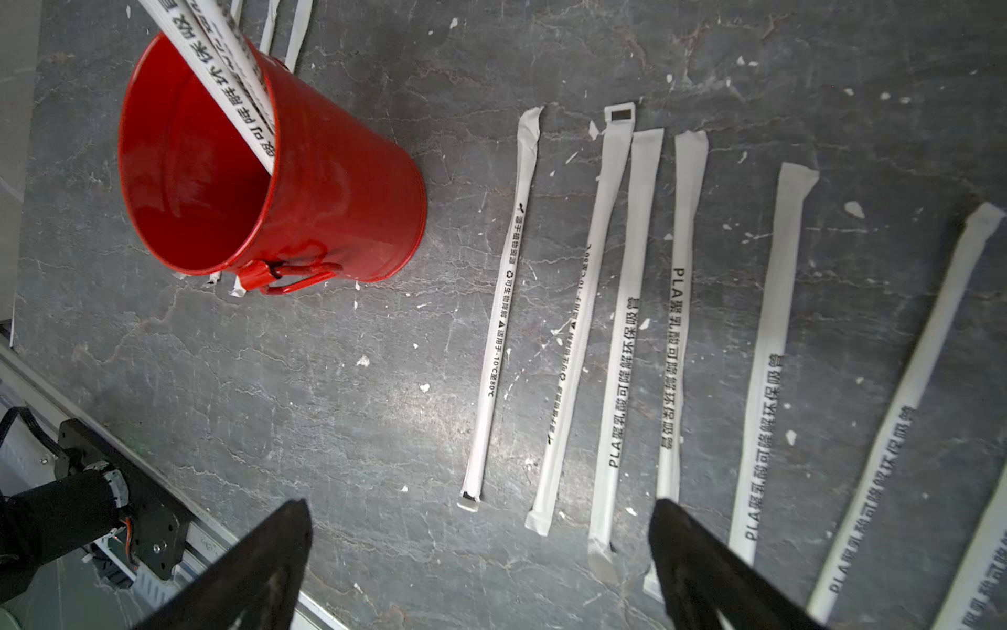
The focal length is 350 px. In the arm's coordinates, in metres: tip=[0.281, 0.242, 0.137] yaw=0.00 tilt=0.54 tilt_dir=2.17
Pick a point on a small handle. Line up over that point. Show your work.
Small handle: pixel (323, 272)
Going straight down, the gripper lands at: (552, 401)
Gap right in the image ≈ -0.105 m
Gap up in the image ≈ 0.068 m
Image right, in the arm's axes = (cos(yaw), sin(yaw)) = (cos(0.00), sin(0.00)) = (1.000, 0.000)
Image up, in the arm's axes = (-sin(yaw), cos(yaw)) = (0.000, 1.000)
Move = gap right × image right + gap up × image up = -0.105 × (1.000, 0.000) + 0.068 × (0.000, 1.000) = (-0.105, 0.068) m
Goal = tip + move = (0.281, 0.242) + (-0.105, 0.068) = (0.176, 0.310) m
Distance to move = √((-0.105)² + 0.068²) = 0.125 m
Lined up already (within 0.02 m)? 0.125 ≥ 0.02, so no
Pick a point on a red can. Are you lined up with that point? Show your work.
Red can: pixel (327, 219)
Going straight down, the gripper lands at: (552, 401)
Gap right in the image ≈ -0.089 m
Gap up in the image ≈ 0.088 m
Image right, in the arm's axes = (cos(yaw), sin(yaw)) = (cos(0.00), sin(0.00)) = (1.000, 0.000)
Image up, in the arm's axes = (-sin(yaw), cos(yaw)) = (0.000, 1.000)
Move = gap right × image right + gap up × image up = -0.089 × (1.000, 0.000) + 0.088 × (0.000, 1.000) = (-0.089, 0.088) m
Goal = tip + move = (0.281, 0.242) + (-0.089, 0.088) = (0.192, 0.330) m
Distance to move = √((-0.089)² + 0.088²) = 0.125 m
Lined up (within 0.02 m)? 0.125 ≥ 0.02, so no
